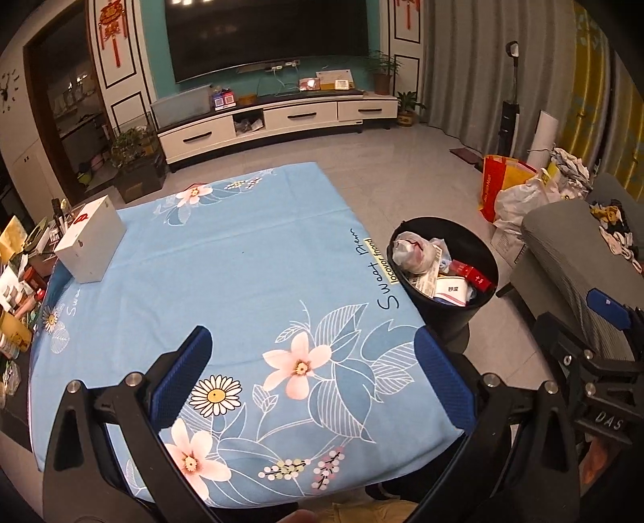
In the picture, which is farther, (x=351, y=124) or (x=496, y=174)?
(x=351, y=124)

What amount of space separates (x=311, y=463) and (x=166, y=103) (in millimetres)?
2119

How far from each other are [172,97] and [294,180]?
160.3cm

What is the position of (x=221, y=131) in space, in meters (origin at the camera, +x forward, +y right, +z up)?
(1.606, -0.681, 0.966)

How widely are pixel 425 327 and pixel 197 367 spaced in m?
0.10

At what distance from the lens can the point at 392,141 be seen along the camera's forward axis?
1.83 meters

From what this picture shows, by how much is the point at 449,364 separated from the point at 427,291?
335mm

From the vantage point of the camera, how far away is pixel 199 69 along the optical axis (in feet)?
4.47

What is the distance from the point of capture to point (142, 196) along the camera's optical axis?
4.991 feet

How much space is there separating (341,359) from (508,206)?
39.54 inches

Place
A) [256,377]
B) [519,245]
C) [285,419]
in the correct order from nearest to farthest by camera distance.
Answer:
[285,419], [256,377], [519,245]

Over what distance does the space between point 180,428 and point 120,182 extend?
188.7 cm

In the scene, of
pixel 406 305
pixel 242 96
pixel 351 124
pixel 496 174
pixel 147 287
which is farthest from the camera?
pixel 351 124

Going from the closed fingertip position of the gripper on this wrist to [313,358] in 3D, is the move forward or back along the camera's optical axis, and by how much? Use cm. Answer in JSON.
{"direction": "forward", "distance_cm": 17.0}

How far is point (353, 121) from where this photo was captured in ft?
6.12

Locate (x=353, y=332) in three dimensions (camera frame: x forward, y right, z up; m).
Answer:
(0.321, 0.057, -0.099)

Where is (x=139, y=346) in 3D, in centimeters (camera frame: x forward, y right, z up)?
(30.9, -27.5, -14.0)

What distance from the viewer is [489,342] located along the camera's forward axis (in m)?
0.66

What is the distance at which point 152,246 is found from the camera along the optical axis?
470 mm

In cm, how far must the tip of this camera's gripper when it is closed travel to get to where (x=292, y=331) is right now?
20.9

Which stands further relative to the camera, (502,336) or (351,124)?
(351,124)

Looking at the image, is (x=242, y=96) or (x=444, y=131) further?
(x=444, y=131)

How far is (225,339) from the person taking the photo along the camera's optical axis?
0.32m

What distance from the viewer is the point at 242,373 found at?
0.29 m

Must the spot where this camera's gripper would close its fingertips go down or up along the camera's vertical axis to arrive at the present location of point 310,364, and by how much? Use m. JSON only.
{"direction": "down", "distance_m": 0.099}

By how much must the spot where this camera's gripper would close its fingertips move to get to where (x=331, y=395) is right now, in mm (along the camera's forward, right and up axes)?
(134, 24, -129)

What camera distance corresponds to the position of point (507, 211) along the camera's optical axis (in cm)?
80.1
